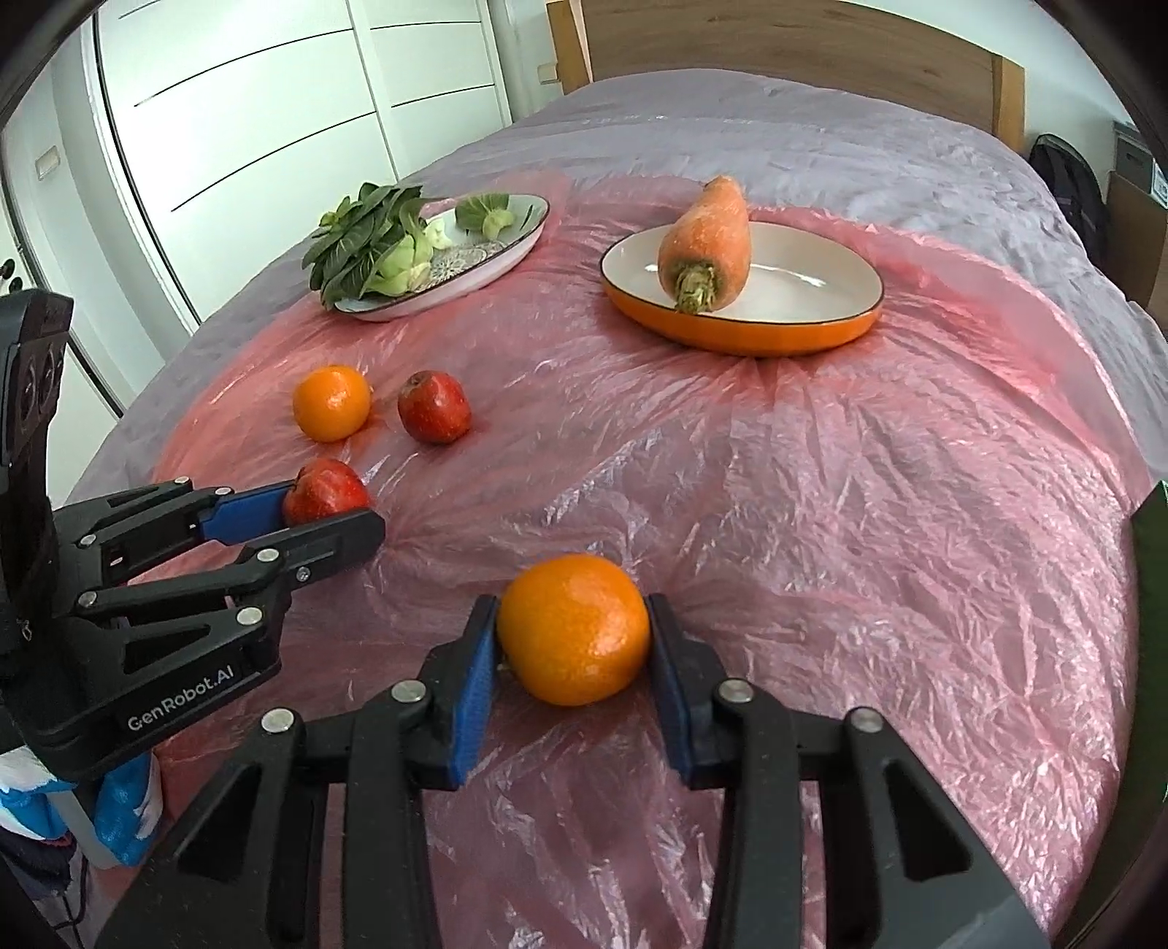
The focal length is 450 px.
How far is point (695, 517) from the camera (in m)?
0.13
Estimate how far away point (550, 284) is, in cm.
26.6
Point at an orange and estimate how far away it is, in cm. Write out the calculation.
Position in the image: (574, 617)
Endpoints: (508, 660), (641, 598)
Span in the image = sqrt((641 - 508)^2 + (660 - 598)^2) = 147 px
Real span: about 3.5 cm
Distance from the camera = focal length * real span / span in the image = 450 * 3.5 / 147 = 10.7 cm
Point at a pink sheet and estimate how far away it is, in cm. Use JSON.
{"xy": [890, 522], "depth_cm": 11.4}
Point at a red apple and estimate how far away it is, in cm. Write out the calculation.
Position in the image: (431, 400)
Endpoints: (402, 421), (464, 394)
Span in the image = sqrt((464 - 402)^2 + (421 - 394)^2) = 68 px
Real span: about 2.8 cm
Distance from the camera = focal length * real span / span in the image = 450 * 2.8 / 68 = 18.5 cm
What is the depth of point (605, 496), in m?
0.15
